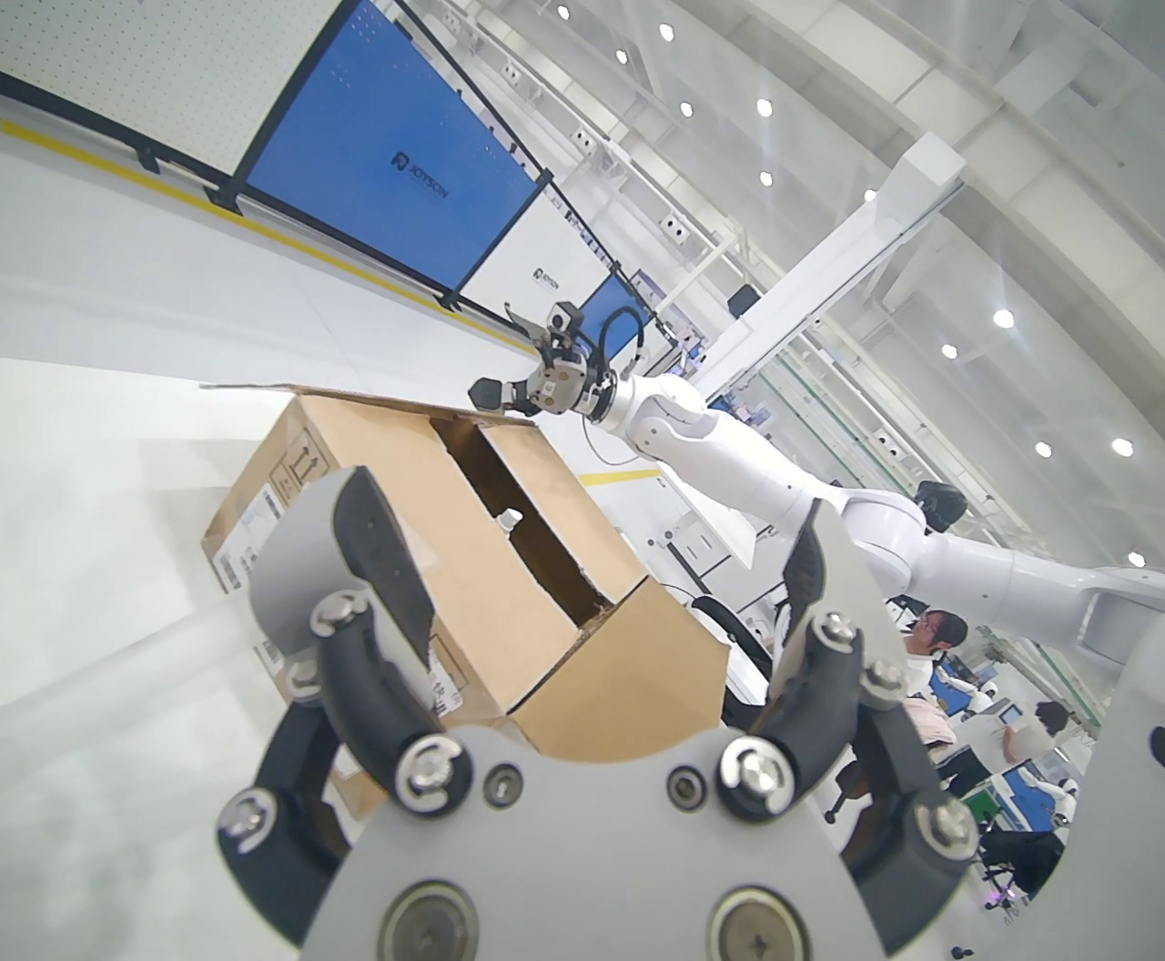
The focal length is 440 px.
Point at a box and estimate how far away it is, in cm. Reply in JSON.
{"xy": [556, 639], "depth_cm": 30.0}
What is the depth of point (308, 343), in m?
1.709
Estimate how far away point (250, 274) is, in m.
1.704
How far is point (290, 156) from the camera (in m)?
1.880
